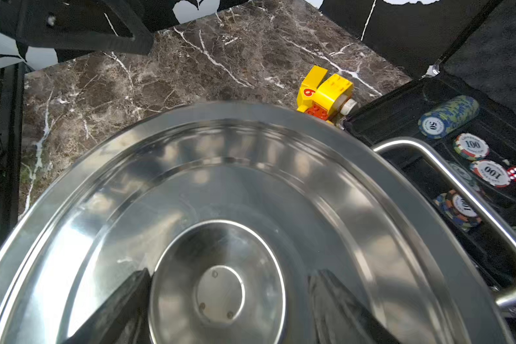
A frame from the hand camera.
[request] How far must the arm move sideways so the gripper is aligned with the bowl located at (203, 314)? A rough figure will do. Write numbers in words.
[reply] one centimetre left
